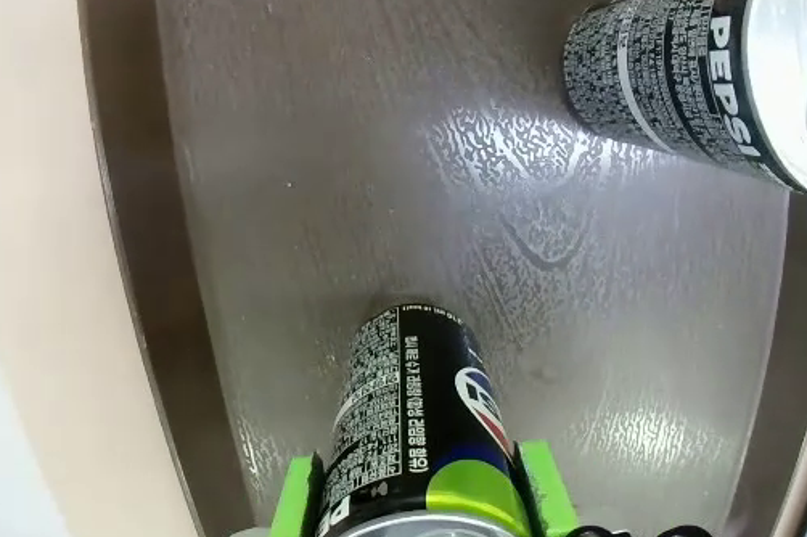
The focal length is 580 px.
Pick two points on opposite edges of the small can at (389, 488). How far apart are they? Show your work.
Physical size ≈ 4.6 cm
Endpoints: (322, 503), (512, 462)
Apparent size = √((512 - 322)² + (503 - 462)²) = 194 px
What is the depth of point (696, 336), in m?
0.23
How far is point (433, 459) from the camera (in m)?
0.12
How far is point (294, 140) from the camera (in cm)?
19.6
